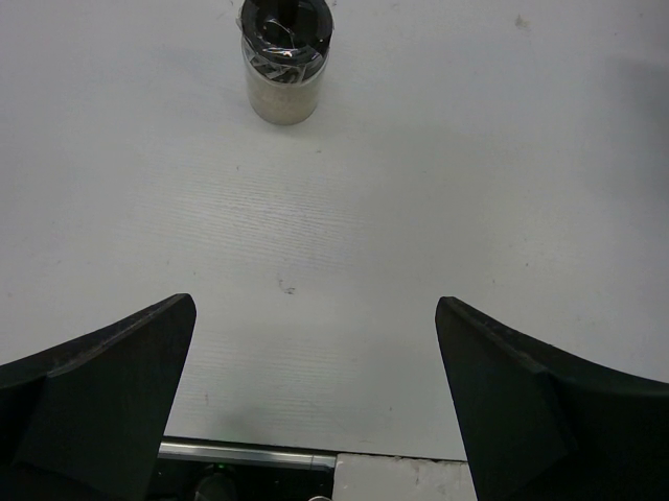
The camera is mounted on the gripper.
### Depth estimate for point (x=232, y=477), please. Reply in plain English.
The estimated depth of point (x=232, y=477) from the camera is 13.1 inches.

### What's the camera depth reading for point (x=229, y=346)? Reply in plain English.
Along the camera's viewing axis, point (x=229, y=346) is 14.0 inches out.

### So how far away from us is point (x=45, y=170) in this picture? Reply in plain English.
Point (x=45, y=170) lies at roughly 13.5 inches from the camera.

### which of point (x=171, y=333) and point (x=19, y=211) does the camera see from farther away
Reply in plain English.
In terms of distance to the camera, between point (x=171, y=333) and point (x=19, y=211) the larger belongs to point (x=19, y=211).

